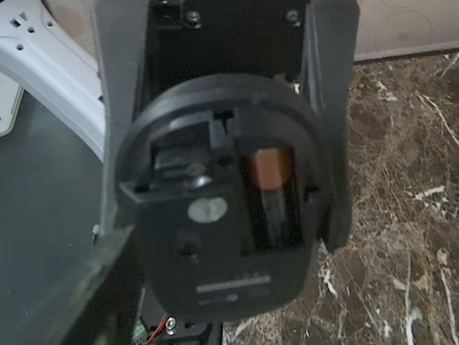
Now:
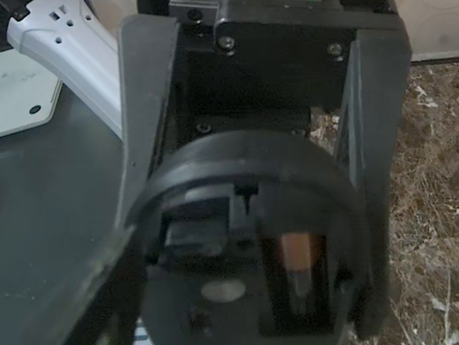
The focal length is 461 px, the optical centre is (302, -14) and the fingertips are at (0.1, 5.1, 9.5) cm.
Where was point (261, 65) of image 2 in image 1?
[225, 38]
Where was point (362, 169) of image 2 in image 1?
[321, 107]
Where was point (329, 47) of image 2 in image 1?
[287, 14]
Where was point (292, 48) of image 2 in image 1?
[252, 19]
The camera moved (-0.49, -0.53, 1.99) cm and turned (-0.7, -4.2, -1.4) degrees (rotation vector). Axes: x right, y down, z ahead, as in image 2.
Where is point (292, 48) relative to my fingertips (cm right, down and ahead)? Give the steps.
Same point in image 1: (252, 19)
Lens distortion: small, but non-square pixels can throw off triangulation
Depth by eye ≈ 17.0 cm
Right of the camera ≈ -0.4 cm
Down from the camera ≈ 2.1 cm
Offset = (right, down, depth) - fingertips = (-0.4, 2.1, 17.0) - (0.1, 5.1, 9.5) = (-0.5, -3.0, 7.5) cm
Between the fingers? no
